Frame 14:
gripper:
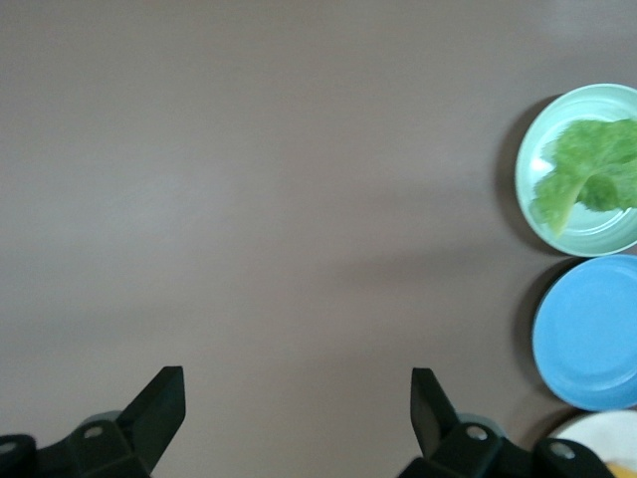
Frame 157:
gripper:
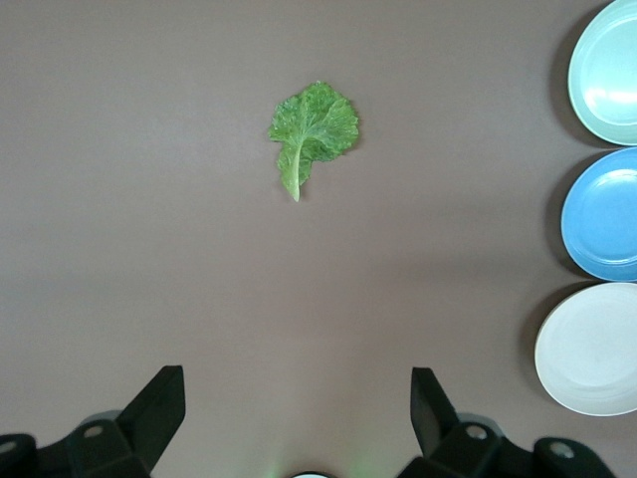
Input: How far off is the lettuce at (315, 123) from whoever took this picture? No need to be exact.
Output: 56 cm
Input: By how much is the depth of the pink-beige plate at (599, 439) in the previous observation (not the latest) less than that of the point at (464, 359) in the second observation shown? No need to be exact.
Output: 14 cm
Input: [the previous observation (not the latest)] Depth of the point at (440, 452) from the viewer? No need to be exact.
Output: 10 cm
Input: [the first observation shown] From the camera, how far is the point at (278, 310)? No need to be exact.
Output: 47 cm
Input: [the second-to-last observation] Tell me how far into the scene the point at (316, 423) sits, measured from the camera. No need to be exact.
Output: 49 cm
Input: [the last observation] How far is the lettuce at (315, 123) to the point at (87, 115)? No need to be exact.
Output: 36 cm
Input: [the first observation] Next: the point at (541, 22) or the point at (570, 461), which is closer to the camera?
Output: the point at (570, 461)
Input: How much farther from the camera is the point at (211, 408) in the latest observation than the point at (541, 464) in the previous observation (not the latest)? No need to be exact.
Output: 59 cm
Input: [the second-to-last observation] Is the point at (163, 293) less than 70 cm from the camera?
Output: yes
